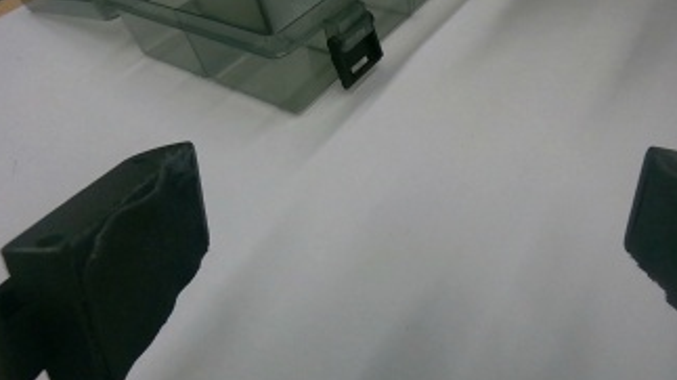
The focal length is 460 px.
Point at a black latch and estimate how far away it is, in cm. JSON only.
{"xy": [355, 43], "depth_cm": 20.3}
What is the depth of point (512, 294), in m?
0.138
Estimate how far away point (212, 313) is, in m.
0.147
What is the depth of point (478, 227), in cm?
15.6
